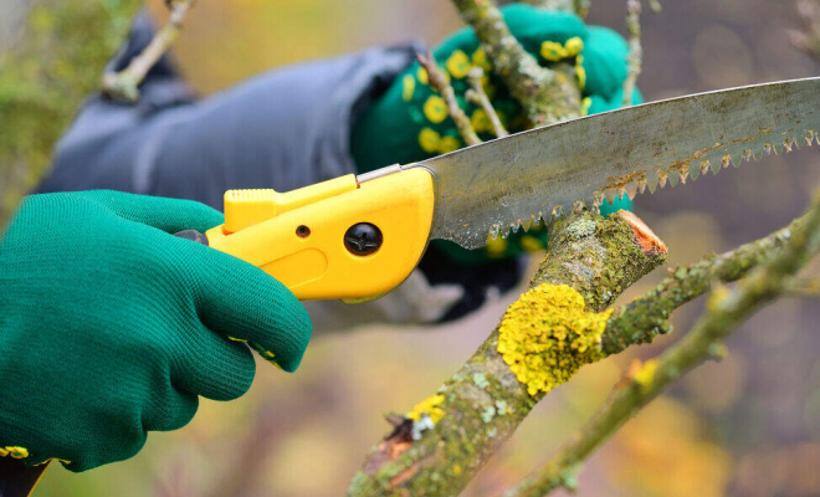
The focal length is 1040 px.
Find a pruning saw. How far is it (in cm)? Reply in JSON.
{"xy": [502, 188], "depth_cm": 39.8}
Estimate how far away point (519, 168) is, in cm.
39.7
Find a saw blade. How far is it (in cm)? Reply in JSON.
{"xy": [613, 157], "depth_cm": 39.6}
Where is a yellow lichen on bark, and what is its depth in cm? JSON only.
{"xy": [549, 337], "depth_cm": 35.2}
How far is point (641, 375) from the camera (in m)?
0.287
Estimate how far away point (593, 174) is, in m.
0.398
